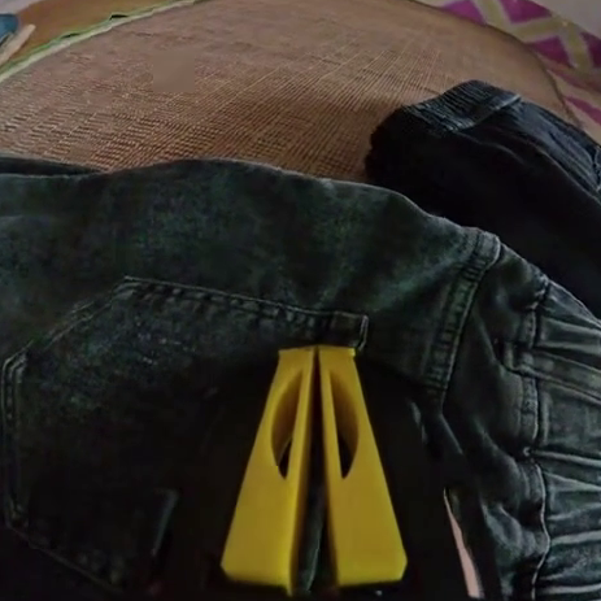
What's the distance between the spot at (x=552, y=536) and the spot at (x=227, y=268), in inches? approx. 10.0 inches
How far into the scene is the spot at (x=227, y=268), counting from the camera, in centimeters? approx. 23.7 centimeters
